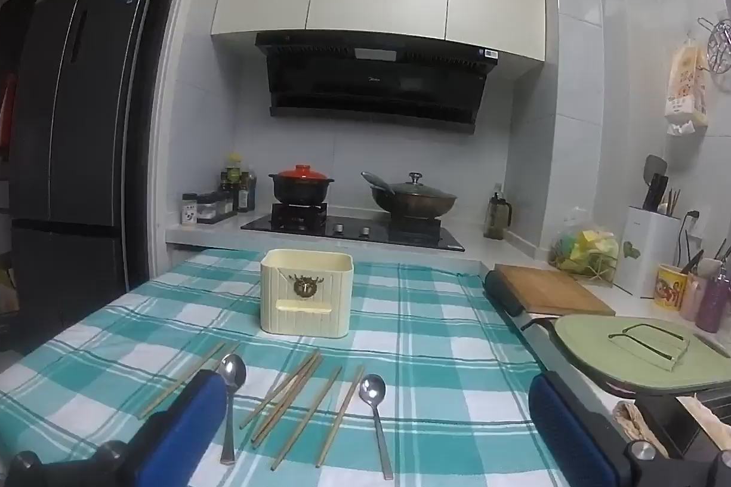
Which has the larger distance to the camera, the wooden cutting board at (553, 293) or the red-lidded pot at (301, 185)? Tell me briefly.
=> The red-lidded pot is more distant.
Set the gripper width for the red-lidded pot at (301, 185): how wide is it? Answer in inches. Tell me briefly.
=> Just about 7.9 inches.
